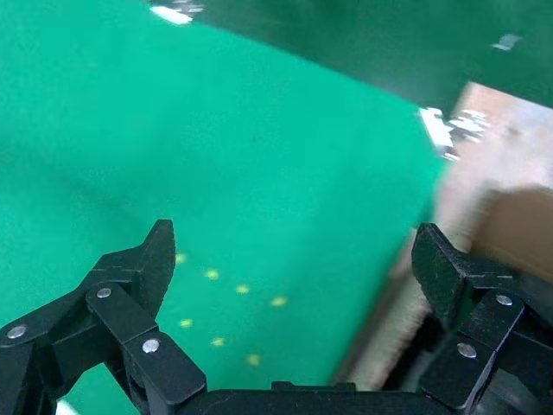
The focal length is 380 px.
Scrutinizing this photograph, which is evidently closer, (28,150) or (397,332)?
(397,332)

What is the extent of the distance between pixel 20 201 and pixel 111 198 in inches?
6.25

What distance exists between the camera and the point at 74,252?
0.564 meters

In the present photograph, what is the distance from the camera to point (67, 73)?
0.637 metres

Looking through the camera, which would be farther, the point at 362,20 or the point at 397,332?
the point at 362,20

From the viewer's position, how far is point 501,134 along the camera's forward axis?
48.9cm

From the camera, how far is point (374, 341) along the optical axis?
1.503 feet

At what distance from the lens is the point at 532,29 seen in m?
0.518

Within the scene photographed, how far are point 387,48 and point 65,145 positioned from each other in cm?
52.4

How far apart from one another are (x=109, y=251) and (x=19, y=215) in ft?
0.565

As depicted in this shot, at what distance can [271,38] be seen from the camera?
0.591 metres

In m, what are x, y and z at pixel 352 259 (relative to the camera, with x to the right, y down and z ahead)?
(0.097, 0.067, 0.485)

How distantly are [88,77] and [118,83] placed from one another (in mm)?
60

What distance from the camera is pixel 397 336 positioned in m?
0.453

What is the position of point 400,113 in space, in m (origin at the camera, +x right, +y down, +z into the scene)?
(0.168, -0.127, 0.514)

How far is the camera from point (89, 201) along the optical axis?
578mm

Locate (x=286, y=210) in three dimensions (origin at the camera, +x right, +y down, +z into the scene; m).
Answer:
(0.013, 0.004, 0.518)

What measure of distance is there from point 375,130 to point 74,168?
1.522 feet

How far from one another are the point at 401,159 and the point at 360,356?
0.256 metres

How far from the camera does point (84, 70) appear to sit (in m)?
0.633
